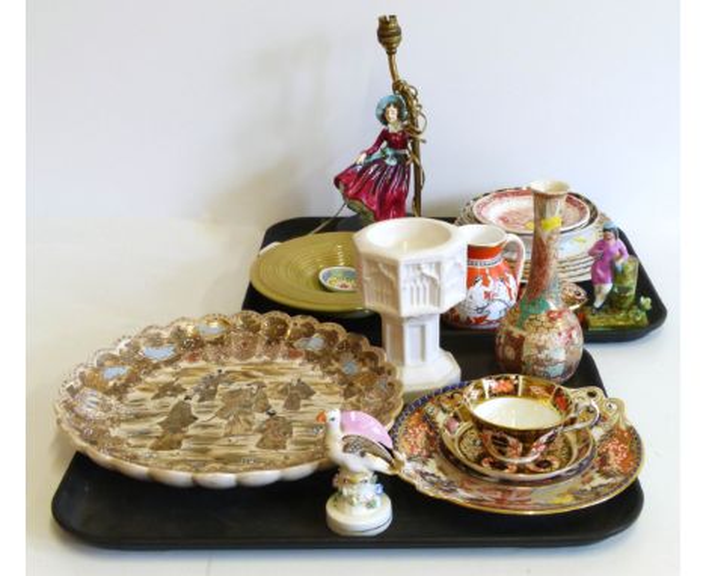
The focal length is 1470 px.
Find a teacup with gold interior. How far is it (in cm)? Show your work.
Position in the image: (522, 415)
Edge pixels: (456, 410), (599, 416)
Apparent span = √((599 - 456)² + (416 - 410)²) = 143 px
Actual span ≈ 13.5 cm
Depth = focal length × actual span / apparent span = 1470 × 13.5 / 143 = 138.8 cm
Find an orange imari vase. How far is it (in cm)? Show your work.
Position in the image: (542, 302)
Edge pixels: (537, 376), (549, 181)
Apparent span = √((549 - 537)² + (376 - 181)²) = 195 px
Actual span ≈ 19.3 cm
Depth = focal length × actual span / apparent span = 1470 × 19.3 / 195 = 145.5 cm
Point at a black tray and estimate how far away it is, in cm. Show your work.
Position in the image: (305, 504)
Edge pixels: (56, 517), (640, 490)
Apparent span = √((640 - 56)² + (517 - 490)²) = 585 px
Actual span ≈ 51.9 cm
Depth = focal length × actual span / apparent span = 1470 × 51.9 / 585 = 130.4 cm
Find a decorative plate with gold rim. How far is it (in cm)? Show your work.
Position in the image: (222, 398)
Edge pixels: (59, 419), (394, 377)
Apparent span = √((394 - 59)² + (419 - 377)²) = 338 px
Actual span ≈ 33.7 cm
Depth = focal length × actual span / apparent span = 1470 × 33.7 / 338 = 146.6 cm
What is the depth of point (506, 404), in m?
1.395
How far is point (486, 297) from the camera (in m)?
1.558
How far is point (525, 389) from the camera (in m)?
1.402
